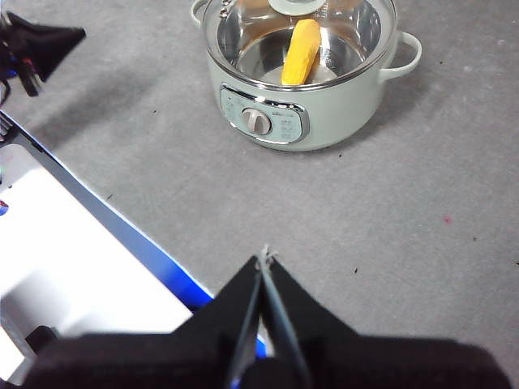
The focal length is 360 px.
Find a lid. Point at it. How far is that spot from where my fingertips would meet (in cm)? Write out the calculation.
Where the fingertips would meet: at (265, 263), depth ~ 13.4 cm
Lid: at (242, 33), depth ~ 49.7 cm
Ahead = object depth - fingertip depth = 49.7 - 13.4 = 36.3 cm
Right of the fingertips ~ -3.1 cm
Down from the fingertips ~ -24.3 cm
Straight-line distance = sqrt(ahead**2 + right**2 + down**2) = sqrt(36.3**2 + (-3.1)**2 + (-24.3)**2) = 43.8 cm
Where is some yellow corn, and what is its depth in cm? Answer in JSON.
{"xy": [301, 52], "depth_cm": 49.2}
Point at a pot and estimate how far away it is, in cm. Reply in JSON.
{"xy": [296, 105], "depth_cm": 40.0}
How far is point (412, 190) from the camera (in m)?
0.475
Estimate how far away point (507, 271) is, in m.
0.419
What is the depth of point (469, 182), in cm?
47.4
